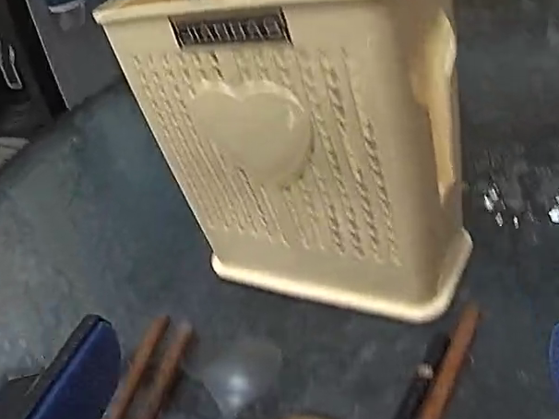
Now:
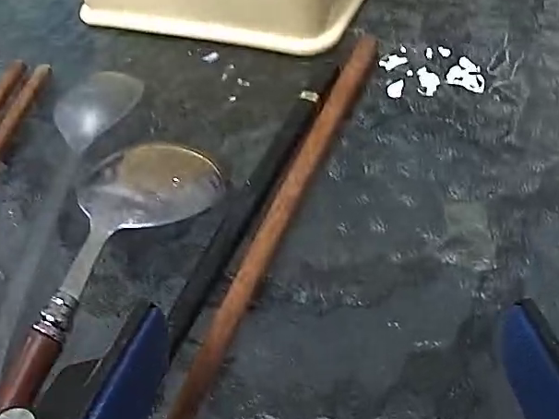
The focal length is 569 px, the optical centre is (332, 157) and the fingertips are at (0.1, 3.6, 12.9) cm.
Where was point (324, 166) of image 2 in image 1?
out of view
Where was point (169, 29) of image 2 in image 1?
[295, 291]
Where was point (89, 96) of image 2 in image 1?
[234, 366]
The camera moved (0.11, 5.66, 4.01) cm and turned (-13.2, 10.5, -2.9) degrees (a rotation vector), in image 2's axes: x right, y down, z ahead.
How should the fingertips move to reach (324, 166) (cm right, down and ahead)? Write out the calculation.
In image 1: out of view, so can't triangulate
Depth ≈ 18.5 cm
Right of the camera = (x - centre x) · depth / focal length = (324 - 332) · 18.5 / 569 = -0.3 cm
Down from the camera = (y - centre y) · depth / focal length = (166 - 157) · 18.5 / 569 = 0.3 cm
From the fingertips = (right, down, depth) - fingertips = (-0.3, 0.3, 18.5) - (0.1, 3.6, 12.9) = (-0.4, -3.3, 5.6) cm
Between the fingers? no
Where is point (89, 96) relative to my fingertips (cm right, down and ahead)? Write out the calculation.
In image 1: (234, 366)
Lens distortion: too large to triangulate
Depth ≈ 21.1 cm
Right of the camera ≈ -9.7 cm
Down from the camera ≈ -2.4 cm
From the fingertips = (right, down, depth) - fingertips = (-9.7, -2.4, 21.1) - (0.1, 3.6, 12.9) = (-9.8, -6.0, 8.2) cm
Between the fingers? no
